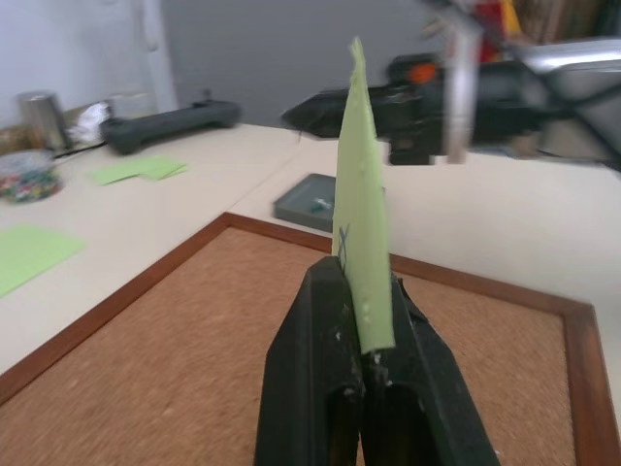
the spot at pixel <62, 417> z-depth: 19.0cm
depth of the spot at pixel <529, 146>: 22.9cm
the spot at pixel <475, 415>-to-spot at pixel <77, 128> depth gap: 54.1cm
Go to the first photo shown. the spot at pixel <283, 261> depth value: 30.0cm
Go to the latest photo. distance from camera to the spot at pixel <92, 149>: 59.5cm
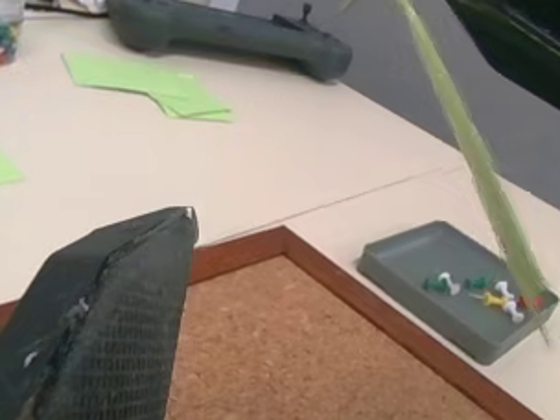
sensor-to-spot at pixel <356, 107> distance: 69.3cm
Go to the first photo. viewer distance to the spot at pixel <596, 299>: 26.7cm
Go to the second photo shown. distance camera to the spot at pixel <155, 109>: 51.7cm
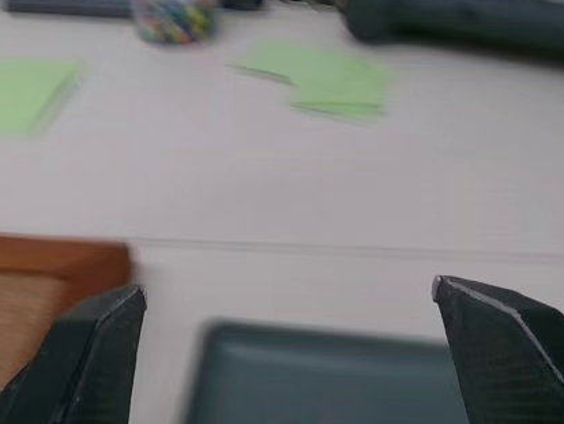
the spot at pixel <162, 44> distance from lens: 40.6cm
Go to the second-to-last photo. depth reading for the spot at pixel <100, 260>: 7.7cm
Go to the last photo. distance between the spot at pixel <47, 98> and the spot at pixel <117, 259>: 18.4cm
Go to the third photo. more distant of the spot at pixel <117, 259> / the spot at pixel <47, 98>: the spot at pixel <47, 98>
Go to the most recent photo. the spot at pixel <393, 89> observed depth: 37.2cm
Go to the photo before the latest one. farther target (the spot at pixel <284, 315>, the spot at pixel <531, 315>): the spot at pixel <531, 315>
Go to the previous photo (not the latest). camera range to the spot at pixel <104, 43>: 60.4cm
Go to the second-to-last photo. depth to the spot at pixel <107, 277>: 7.5cm
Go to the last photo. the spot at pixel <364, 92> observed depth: 36.6cm
